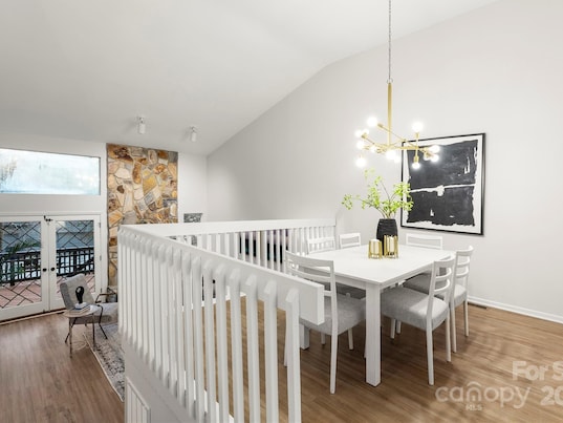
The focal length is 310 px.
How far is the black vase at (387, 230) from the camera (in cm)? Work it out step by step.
Edges: (383, 218), (383, 242)
True span ≈ 21.9 cm
Apparent span = 242 - 218 = 24 px
Distance from the camera = focal length * true span / apparent span = 310 * 21.9 / 24 = 282.9 cm
